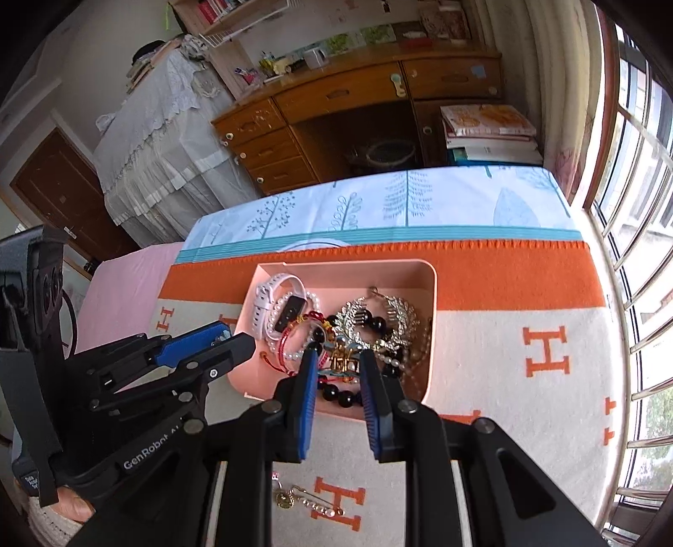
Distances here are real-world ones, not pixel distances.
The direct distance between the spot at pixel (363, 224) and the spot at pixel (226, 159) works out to 45 in.
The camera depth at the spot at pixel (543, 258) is 8 in.
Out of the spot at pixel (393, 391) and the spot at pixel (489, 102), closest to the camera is the spot at pixel (393, 391).
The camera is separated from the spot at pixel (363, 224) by 12 in.
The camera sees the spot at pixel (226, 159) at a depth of 43 in.
